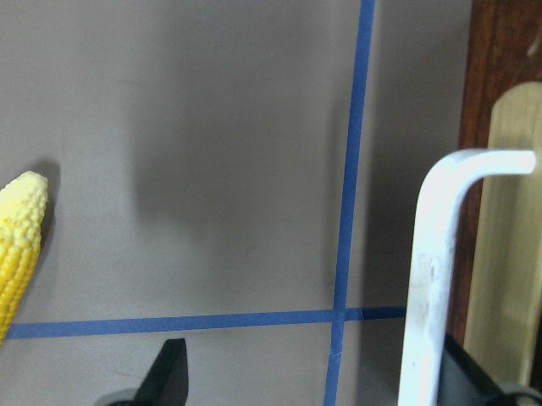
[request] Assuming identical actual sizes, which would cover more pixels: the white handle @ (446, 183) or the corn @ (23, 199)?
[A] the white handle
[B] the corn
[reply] A
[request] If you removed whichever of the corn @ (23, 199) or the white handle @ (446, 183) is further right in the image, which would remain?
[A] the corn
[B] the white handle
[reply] A
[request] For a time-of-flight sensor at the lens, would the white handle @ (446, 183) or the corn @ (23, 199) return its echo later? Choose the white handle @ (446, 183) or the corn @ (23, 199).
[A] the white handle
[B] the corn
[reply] B
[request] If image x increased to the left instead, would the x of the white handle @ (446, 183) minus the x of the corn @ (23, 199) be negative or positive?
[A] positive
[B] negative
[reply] B
